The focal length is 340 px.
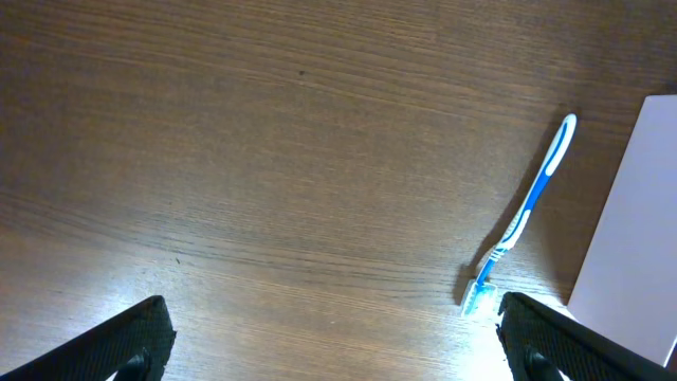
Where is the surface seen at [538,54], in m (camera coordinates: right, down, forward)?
(0.152, -0.105, 0.260)

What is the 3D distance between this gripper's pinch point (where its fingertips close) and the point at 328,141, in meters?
0.20

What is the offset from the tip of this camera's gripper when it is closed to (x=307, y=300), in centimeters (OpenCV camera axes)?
(-3.0, 6.8, 22.6)

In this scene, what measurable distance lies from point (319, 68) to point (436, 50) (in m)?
0.09

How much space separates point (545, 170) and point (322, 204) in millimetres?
184

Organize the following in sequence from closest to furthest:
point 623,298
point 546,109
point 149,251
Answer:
point 623,298, point 546,109, point 149,251

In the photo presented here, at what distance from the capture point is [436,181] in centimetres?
28.8

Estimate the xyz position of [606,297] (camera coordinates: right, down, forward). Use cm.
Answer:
(19.9, 8.0, 25.4)

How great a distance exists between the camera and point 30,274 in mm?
332

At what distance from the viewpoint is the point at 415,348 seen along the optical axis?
328mm

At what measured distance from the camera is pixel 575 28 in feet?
0.83

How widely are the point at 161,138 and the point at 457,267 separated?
0.28m

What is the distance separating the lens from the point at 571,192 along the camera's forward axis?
0.930 feet

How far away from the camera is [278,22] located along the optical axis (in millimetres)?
266

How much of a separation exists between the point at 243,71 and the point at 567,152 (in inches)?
10.63

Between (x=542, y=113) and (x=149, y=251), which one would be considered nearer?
(x=542, y=113)

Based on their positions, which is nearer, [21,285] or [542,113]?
[542,113]

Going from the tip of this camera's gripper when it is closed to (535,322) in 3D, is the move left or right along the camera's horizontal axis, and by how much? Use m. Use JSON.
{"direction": "right", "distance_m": 0.046}

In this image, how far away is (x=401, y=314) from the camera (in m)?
0.32

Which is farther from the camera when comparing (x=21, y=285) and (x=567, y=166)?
(x=21, y=285)

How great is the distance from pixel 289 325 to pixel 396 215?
14.9 cm

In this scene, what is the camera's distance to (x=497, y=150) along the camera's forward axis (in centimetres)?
27.9

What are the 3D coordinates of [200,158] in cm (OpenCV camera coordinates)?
(-12.0, -2.9, 29.4)

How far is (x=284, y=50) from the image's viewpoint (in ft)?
0.89

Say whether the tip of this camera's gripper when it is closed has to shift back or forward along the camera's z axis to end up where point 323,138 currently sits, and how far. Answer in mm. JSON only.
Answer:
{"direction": "forward", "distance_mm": 190}

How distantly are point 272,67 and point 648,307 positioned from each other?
313 millimetres

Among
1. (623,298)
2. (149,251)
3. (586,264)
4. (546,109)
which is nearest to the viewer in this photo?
(623,298)
